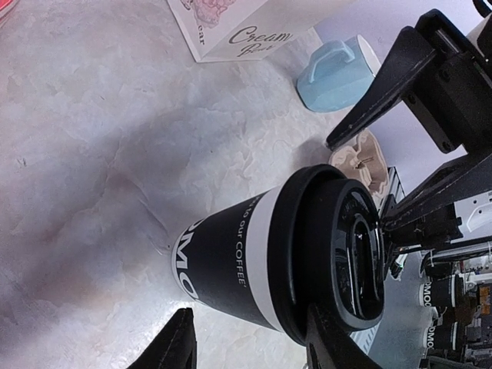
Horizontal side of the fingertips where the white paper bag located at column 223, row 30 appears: left
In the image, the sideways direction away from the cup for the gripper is left.
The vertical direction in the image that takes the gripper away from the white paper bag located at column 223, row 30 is down.
